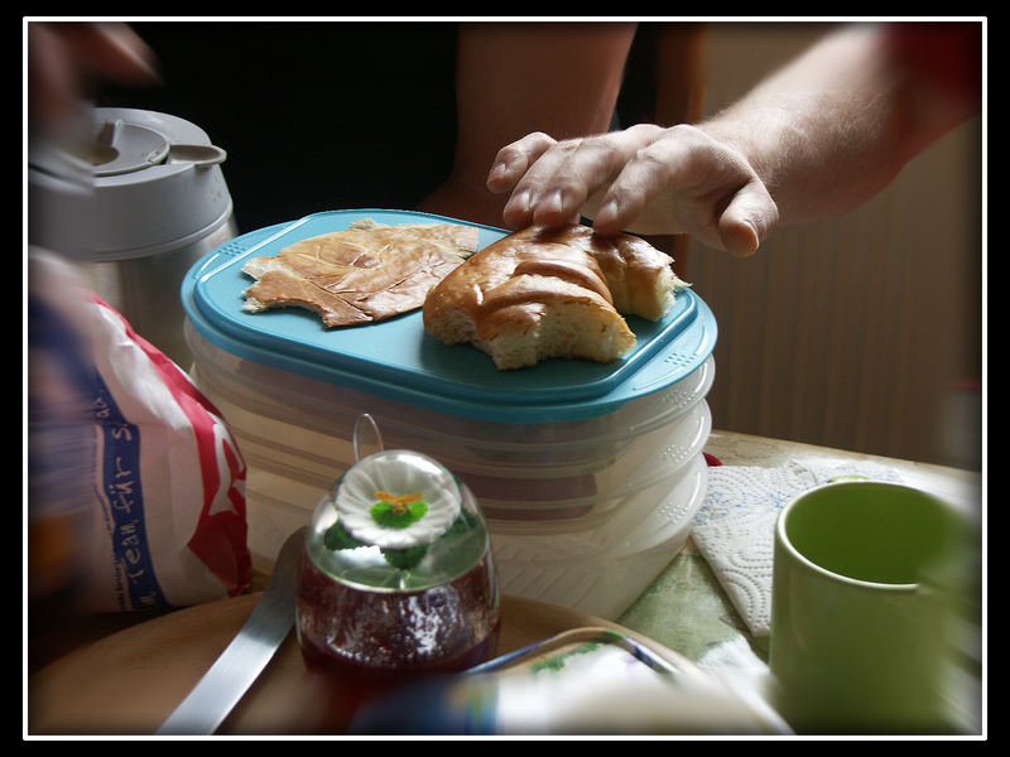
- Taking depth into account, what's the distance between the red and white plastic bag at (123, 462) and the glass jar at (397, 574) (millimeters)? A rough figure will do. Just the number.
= 158
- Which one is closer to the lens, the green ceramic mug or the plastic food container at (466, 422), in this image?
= green ceramic mug
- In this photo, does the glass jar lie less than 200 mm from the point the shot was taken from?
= no
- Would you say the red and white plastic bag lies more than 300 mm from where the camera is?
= yes
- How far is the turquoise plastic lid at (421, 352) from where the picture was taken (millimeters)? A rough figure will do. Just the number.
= 668
